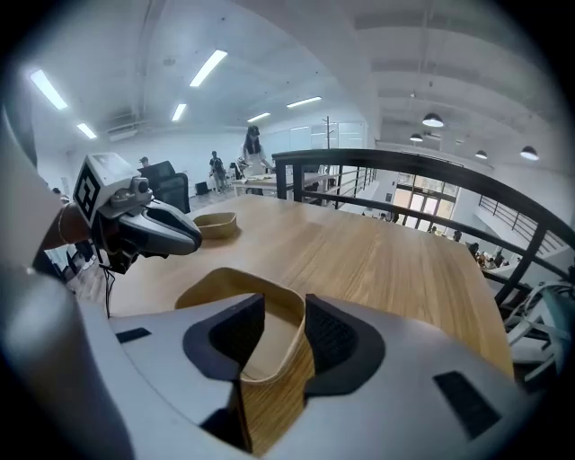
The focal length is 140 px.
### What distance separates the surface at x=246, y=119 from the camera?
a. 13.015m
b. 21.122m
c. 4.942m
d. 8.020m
c. 4.942m

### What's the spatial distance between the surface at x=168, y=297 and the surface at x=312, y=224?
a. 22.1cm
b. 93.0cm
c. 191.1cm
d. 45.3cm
d. 45.3cm

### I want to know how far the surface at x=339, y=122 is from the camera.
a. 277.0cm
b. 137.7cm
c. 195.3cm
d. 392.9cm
d. 392.9cm

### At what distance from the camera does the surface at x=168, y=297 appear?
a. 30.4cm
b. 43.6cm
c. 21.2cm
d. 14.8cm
c. 21.2cm

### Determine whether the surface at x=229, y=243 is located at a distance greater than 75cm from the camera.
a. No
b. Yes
a. No

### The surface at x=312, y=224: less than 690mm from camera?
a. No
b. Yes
b. Yes

